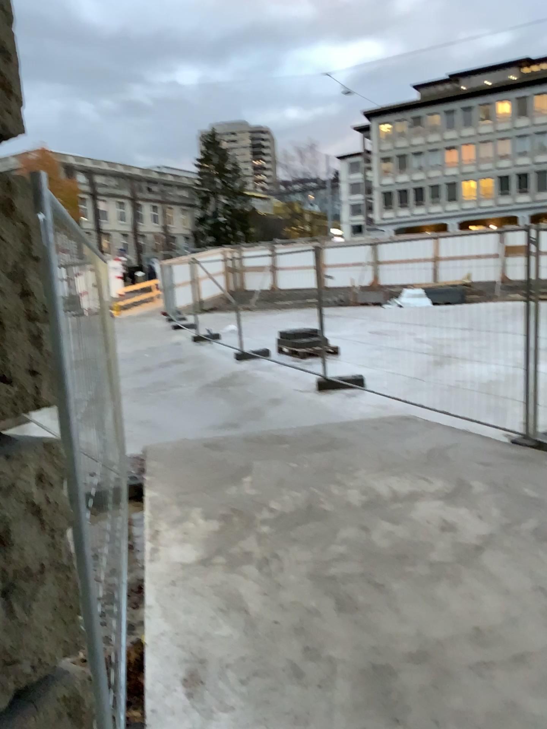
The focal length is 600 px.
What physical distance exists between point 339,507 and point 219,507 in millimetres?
807

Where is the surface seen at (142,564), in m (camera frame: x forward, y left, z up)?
(3.30, 0.71, -1.13)

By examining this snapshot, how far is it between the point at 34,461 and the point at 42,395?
0.40 feet

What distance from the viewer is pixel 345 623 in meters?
2.51

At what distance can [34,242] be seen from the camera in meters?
1.12

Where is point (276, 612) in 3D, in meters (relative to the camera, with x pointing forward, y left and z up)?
(2.62, -0.02, -1.11)

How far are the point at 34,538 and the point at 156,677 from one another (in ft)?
4.50

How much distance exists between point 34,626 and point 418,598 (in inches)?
77.6

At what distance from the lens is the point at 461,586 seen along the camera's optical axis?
9.09 ft

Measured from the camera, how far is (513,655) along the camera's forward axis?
7.32 feet

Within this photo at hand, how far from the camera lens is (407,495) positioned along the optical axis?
13.2ft

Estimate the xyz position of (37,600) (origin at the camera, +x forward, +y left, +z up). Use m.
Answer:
(1.17, 0.46, -0.47)

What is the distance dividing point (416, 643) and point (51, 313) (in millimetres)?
1919

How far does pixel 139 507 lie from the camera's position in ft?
14.0

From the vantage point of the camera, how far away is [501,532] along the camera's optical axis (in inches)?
132

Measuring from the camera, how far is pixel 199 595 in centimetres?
284

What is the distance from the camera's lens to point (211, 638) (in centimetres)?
246
